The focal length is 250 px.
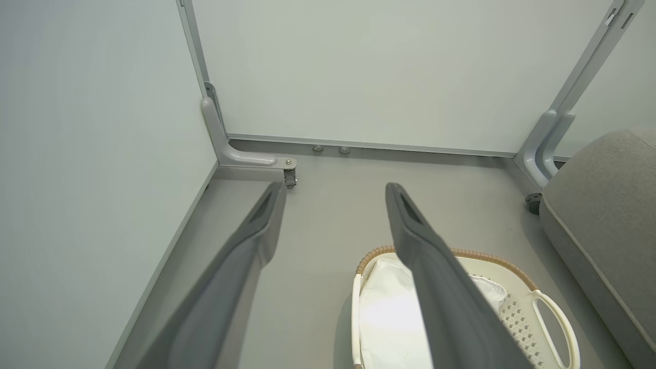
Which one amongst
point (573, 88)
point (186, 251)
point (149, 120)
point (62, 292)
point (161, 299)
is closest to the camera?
point (62, 292)

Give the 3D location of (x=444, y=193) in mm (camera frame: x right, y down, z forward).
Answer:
(343, 54, 747)

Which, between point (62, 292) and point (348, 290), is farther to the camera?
point (348, 290)

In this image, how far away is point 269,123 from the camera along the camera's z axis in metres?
0.737

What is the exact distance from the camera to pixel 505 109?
0.697 meters

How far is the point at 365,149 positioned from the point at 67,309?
2.589 feet

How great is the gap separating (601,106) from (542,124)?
6.92 inches

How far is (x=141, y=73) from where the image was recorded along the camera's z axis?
1.200ft

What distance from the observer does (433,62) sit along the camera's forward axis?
2.024 feet

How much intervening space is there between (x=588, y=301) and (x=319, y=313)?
0.595 m

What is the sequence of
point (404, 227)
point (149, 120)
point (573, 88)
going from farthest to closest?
point (573, 88)
point (149, 120)
point (404, 227)

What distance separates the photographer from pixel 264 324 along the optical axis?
46.1 centimetres

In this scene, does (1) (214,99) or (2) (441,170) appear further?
(2) (441,170)

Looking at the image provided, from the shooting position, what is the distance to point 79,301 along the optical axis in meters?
0.282

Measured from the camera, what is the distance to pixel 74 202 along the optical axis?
0.897ft

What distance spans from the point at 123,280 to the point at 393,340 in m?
0.426

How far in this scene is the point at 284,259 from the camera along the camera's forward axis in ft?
1.841

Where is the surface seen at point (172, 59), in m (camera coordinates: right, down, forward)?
(-0.281, -0.207, 0.439)

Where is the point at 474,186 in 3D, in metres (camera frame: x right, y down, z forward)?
(0.453, 0.036, 0.777)

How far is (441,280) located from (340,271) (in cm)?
51.8

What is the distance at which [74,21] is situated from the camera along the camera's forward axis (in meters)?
0.253

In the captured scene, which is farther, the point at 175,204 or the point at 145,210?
the point at 175,204

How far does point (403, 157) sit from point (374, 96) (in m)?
0.272
